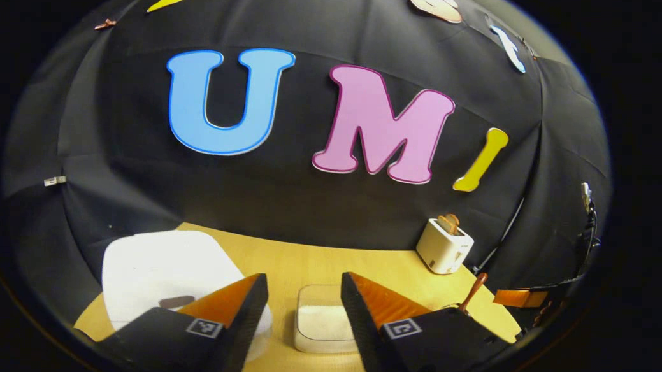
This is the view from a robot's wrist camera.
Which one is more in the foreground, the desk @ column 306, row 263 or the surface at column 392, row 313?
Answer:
The surface at column 392, row 313
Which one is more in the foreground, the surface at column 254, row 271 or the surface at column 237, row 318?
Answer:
The surface at column 237, row 318
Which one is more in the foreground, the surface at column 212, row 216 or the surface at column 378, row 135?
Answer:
The surface at column 378, row 135
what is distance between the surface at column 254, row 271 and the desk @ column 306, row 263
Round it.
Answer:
17 cm
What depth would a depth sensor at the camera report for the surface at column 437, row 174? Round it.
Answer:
57 cm
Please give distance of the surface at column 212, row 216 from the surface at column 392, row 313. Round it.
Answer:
65 cm
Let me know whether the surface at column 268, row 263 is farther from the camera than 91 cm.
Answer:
No
